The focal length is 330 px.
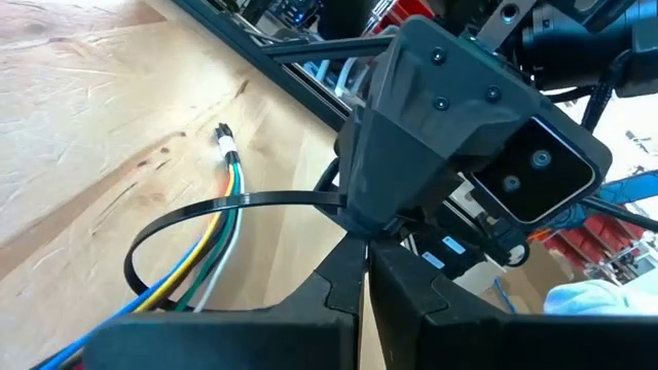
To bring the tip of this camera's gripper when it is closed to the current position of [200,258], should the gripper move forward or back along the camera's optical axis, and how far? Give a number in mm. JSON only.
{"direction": "forward", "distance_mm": 53}

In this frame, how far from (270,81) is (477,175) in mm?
332

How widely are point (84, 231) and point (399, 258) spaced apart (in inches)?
5.13

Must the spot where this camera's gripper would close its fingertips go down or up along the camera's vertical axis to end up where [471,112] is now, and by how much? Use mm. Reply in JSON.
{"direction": "up", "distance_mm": 46}

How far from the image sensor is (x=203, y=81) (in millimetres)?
305

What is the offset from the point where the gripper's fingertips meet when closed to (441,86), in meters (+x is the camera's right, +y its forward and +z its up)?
(0.031, 0.013, 0.056)

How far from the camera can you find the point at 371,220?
99 millimetres

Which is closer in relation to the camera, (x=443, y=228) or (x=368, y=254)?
(x=368, y=254)

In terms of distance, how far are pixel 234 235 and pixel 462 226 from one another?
423 mm

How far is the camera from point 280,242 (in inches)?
8.68

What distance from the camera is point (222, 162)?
0.779ft

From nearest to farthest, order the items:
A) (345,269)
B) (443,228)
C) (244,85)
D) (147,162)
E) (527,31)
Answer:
(345,269) → (527,31) → (147,162) → (244,85) → (443,228)

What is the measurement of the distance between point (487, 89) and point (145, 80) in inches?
9.12

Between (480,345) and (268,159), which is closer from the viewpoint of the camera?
(480,345)

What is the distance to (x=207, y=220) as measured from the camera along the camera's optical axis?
18.8 cm

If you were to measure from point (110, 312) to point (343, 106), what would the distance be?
0.413m

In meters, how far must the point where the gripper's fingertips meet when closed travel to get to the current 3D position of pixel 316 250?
0.137

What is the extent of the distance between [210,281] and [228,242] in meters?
0.029

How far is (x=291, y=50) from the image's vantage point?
0.417 meters

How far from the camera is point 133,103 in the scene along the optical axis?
8.42 inches

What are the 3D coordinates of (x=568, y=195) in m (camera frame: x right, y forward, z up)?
(0.107, 0.149, -0.004)

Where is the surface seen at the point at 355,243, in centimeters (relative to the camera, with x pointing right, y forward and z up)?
(0.7, 9.3, -1.5)

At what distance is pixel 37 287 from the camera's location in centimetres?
11.2

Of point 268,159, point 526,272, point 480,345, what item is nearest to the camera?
point 480,345

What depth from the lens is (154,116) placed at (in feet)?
0.721

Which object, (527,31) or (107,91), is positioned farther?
(107,91)

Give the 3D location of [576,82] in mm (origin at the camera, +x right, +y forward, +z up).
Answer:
(104, 140, 45)
